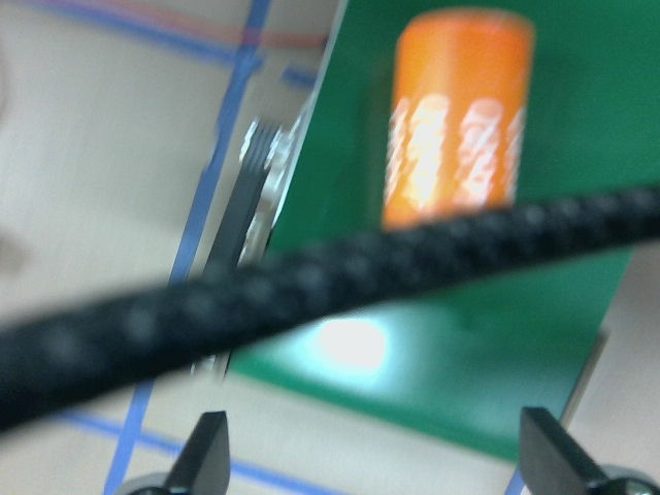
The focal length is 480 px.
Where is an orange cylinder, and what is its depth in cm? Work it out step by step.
Location: (464, 59)
Edges: (391, 114), (523, 126)
Span in the image = √((523 - 391)² + (126 - 114)²) = 133 px
Actual span ≈ 5.1 cm
Distance from the camera = focal length × actual span / span in the image = 480 × 5.1 / 133 = 18.4 cm
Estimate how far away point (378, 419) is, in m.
0.220
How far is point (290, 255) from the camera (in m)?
0.200
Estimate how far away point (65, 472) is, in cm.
29.8
